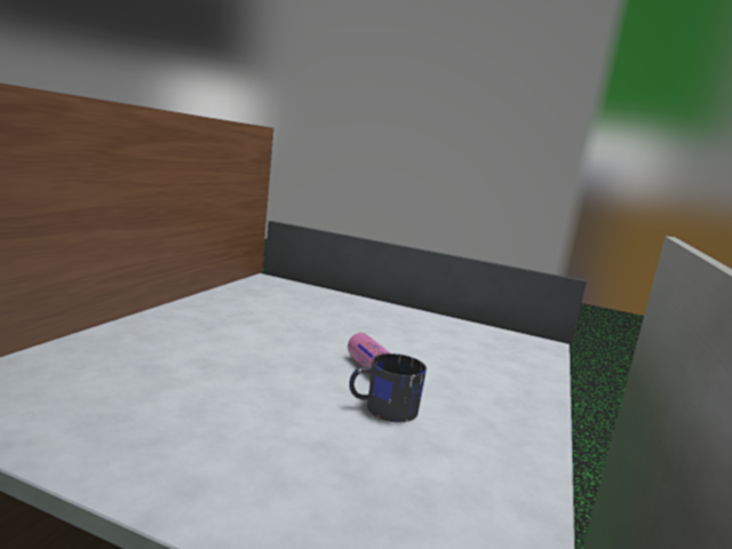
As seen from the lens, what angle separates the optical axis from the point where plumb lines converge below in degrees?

77

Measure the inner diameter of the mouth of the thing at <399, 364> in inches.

3.3

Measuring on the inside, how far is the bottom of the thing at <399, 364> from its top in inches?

3.1

